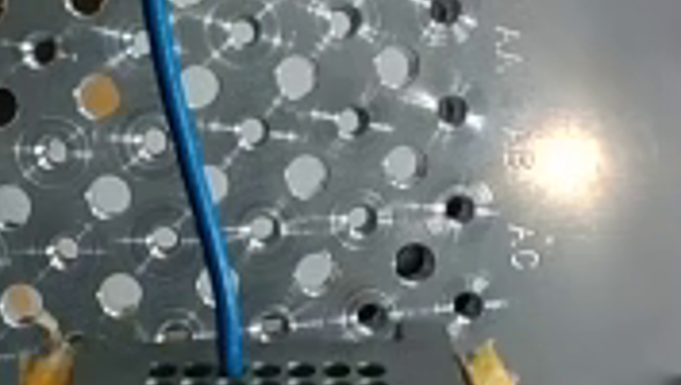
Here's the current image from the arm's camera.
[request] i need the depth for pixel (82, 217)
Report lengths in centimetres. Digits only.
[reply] 23
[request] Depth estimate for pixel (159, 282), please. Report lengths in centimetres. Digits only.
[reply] 23
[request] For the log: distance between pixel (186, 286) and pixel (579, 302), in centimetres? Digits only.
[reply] 8
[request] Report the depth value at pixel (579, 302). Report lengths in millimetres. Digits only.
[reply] 241
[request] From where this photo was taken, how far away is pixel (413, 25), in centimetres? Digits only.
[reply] 23
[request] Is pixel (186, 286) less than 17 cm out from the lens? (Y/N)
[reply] N
